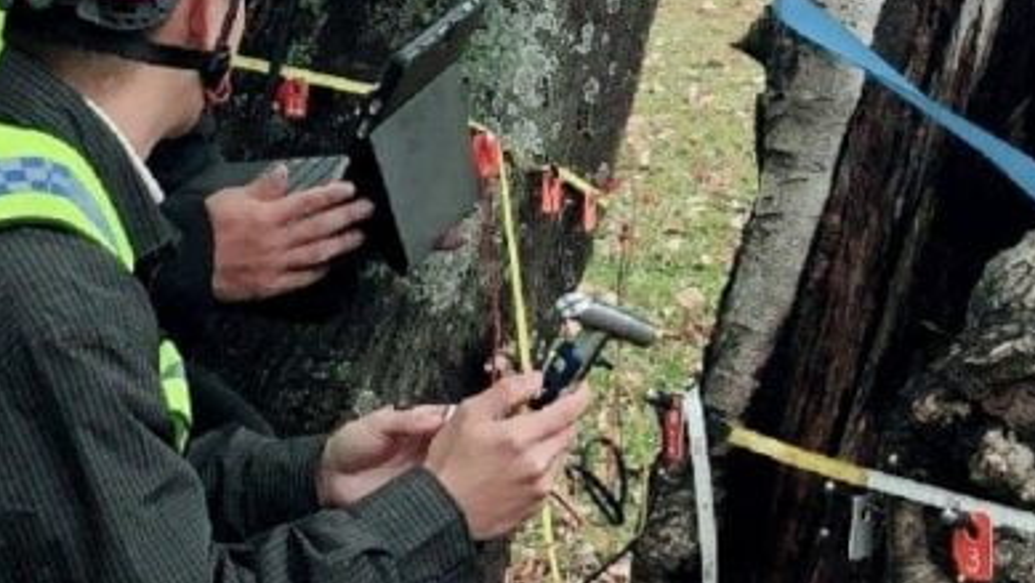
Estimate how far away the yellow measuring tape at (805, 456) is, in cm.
328.5
